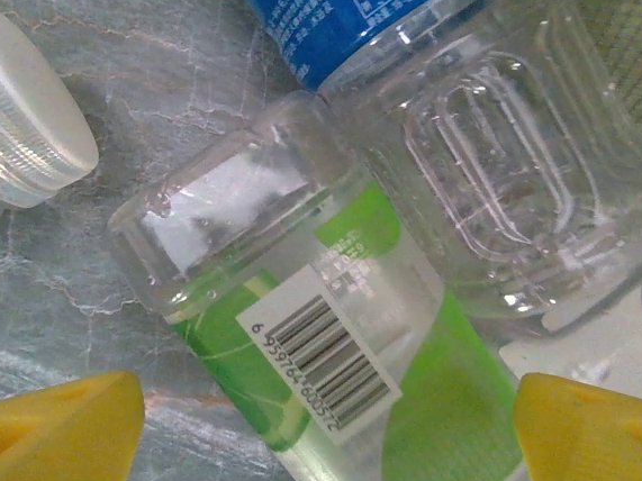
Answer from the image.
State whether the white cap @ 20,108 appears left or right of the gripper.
The white cap @ 20,108? left.
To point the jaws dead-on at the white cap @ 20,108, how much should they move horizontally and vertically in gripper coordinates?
It's 5.9 cm left and 5.7 cm up.
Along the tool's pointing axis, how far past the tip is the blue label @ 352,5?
I'd say 2.6 cm.
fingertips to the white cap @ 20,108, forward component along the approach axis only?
About 1.6 cm.
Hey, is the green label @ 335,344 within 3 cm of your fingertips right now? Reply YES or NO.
YES
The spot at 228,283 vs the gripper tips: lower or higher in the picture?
In the picture, the spot at 228,283 appears higher than the gripper tips.
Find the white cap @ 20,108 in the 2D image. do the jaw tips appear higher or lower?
In the 2D image, the jaw tips appear lower than the white cap @ 20,108.
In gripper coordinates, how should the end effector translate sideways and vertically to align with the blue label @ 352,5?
Move 0.4 cm right and 7.4 cm up.
